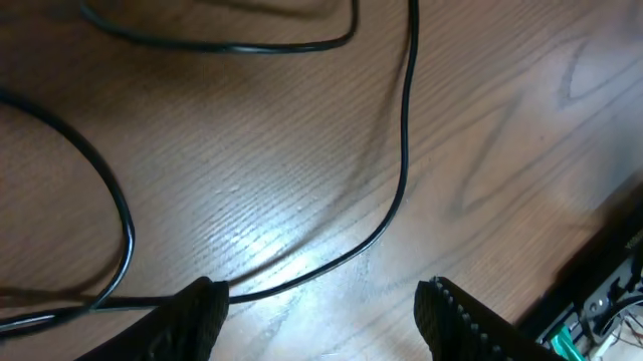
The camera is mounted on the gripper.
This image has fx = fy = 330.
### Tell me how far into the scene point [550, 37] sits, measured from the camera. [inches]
10.1 inches.

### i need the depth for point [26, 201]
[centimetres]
15.4 centimetres.

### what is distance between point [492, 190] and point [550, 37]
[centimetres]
12.9 centimetres.

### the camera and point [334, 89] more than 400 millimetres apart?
No.

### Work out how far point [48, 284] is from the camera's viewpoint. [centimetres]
16.5 centimetres.

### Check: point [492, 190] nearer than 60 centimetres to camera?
Yes.

